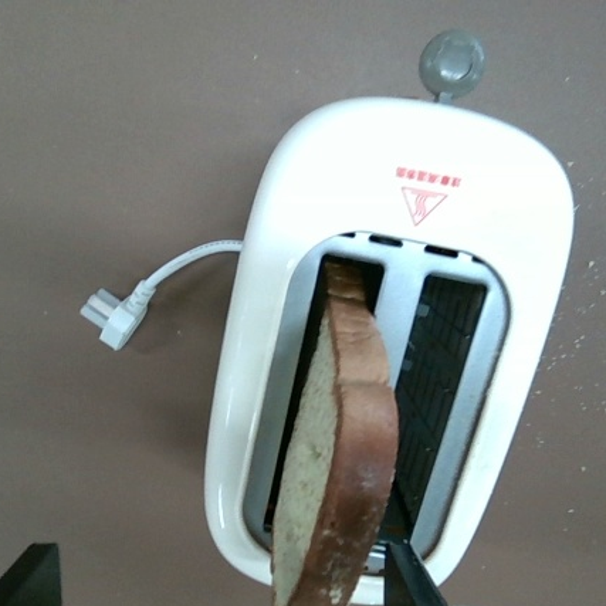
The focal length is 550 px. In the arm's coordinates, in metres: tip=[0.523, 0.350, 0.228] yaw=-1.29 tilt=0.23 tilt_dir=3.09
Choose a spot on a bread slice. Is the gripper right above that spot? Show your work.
Bread slice: pixel (341, 457)
Going straight down, the gripper lands at: (246, 441)
Gap right in the picture: about 0.034 m
Gap up in the picture: about 0.031 m (measured parallel to the ground, though from here the point appears below the landing spot)
Picture right, in the arm's axes = (cos(yaw), sin(yaw)) = (cos(-1.29), sin(-1.29)) = (0.277, -0.961)
Picture up, in the arm's axes = (-sin(yaw), cos(yaw)) = (0.961, 0.277)
Move = gap right * picture right + gap up * picture up = 0.034 * (0.277, -0.961) + 0.031 * (0.961, 0.277) = (0.039, -0.024) m
Target = tip + move = (0.523, 0.350) + (0.039, -0.024) = (0.562, 0.326) m
Distance to move = sqrt(0.039^2 + (-0.024)^2) = 0.046 m
Lined up (within 0.02 m)? 0.046 >= 0.02, so no
